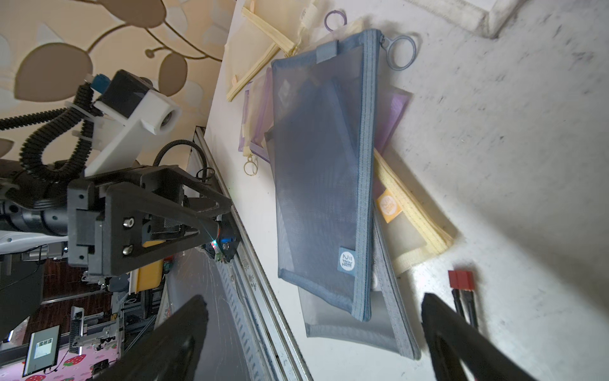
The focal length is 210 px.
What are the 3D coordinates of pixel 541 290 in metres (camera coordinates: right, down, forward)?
(0.128, 0.054, 0.117)

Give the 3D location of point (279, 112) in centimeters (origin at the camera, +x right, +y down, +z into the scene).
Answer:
(-3.7, -8.6, 26.7)

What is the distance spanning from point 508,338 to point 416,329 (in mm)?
56

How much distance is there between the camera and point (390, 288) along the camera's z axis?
0.555 ft

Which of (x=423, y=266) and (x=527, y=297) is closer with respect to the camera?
(x=527, y=297)

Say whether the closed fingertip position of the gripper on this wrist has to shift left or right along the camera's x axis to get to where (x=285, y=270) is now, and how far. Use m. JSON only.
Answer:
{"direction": "left", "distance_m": 0.028}

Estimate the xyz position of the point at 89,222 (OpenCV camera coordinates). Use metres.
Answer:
(-0.170, 0.025, 0.164)

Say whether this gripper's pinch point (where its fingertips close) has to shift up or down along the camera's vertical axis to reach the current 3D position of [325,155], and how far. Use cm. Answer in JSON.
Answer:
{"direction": "up", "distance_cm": 7.9}

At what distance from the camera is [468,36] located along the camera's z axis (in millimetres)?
146

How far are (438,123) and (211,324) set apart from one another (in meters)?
0.546

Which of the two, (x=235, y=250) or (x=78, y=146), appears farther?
(x=235, y=250)

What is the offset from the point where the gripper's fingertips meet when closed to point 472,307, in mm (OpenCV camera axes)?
(102, 20, 38)

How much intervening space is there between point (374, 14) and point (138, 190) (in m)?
0.262

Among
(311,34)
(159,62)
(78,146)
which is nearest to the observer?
(78,146)

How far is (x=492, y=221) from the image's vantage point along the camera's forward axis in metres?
0.133

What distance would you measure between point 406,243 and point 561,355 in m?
0.089

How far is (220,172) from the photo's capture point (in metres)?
0.500

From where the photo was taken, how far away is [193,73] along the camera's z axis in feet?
1.943

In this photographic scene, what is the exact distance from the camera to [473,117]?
14.2 centimetres

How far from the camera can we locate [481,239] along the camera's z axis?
0.137 meters

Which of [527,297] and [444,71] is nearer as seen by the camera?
[527,297]

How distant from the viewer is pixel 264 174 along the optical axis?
1.131 ft

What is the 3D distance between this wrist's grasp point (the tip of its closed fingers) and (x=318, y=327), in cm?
15.7

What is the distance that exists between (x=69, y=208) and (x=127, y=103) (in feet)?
0.300

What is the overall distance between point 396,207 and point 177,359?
0.158 m

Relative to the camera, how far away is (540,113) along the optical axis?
4.73 inches

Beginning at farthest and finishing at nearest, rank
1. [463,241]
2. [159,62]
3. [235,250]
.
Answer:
1. [159,62]
2. [235,250]
3. [463,241]
